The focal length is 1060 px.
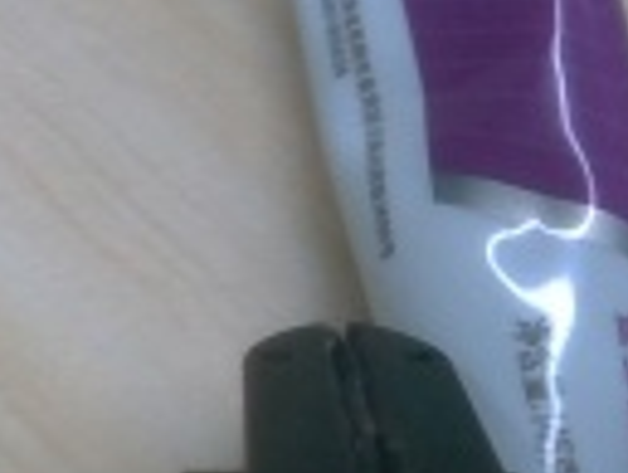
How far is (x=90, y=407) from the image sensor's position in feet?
0.398

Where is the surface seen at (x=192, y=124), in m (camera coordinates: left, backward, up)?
(0.016, -0.139, 0.014)

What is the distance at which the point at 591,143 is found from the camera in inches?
4.84

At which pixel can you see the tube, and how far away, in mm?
[484, 51], 126 mm

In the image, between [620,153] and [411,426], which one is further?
[620,153]

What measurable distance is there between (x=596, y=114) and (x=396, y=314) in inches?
1.47

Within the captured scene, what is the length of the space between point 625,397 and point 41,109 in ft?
0.267

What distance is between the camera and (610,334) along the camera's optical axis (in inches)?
4.21

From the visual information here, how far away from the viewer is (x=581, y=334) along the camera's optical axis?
0.105 meters

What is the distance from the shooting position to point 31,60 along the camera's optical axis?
14.0cm

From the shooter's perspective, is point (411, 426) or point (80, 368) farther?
point (80, 368)

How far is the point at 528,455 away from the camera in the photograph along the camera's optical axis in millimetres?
94

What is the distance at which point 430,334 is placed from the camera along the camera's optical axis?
0.099m

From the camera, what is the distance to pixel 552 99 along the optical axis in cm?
12.4

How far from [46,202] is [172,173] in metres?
0.016

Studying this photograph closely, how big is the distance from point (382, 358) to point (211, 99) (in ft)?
0.192

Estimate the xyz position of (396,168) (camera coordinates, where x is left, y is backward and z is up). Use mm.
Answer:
(-9, -126, 8)
